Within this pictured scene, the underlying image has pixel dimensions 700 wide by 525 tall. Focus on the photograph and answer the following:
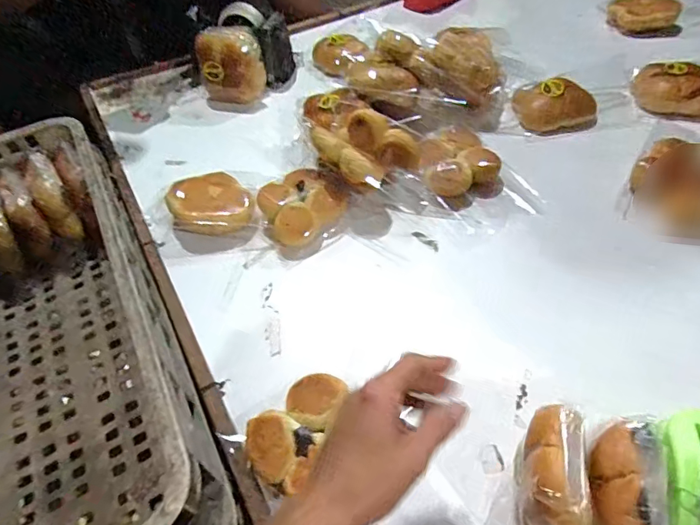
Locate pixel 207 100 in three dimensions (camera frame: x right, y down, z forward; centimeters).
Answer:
(-27.4, -31.1, 91.9)

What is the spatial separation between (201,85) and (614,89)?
76.6 centimetres

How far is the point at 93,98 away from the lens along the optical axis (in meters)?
0.926

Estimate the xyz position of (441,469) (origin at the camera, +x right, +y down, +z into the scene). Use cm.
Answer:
(9.0, 20.2, 46.9)

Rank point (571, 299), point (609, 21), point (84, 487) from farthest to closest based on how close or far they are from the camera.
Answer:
point (609, 21) → point (571, 299) → point (84, 487)

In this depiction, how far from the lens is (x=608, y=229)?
25.27 inches

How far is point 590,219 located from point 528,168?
11.7 centimetres

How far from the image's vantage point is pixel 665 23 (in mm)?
952

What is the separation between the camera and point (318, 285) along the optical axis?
62.1 centimetres

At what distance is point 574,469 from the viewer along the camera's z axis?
359 mm

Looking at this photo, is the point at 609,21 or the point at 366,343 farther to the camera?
the point at 609,21

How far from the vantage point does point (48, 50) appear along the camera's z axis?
2.727 feet

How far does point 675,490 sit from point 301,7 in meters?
1.128

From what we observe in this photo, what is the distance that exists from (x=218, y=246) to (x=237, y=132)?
285 mm

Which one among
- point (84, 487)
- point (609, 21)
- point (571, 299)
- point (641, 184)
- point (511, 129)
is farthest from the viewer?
point (609, 21)

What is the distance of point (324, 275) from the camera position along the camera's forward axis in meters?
0.630

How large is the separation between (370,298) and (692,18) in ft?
3.091

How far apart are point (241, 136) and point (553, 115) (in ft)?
1.741

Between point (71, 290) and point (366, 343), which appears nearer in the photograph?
point (366, 343)

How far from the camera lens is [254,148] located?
84.0cm

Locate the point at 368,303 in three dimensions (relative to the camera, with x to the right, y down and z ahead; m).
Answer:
(0.024, 0.052, 0.600)

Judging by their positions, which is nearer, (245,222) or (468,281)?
(468,281)

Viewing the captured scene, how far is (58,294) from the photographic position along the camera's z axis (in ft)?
2.226
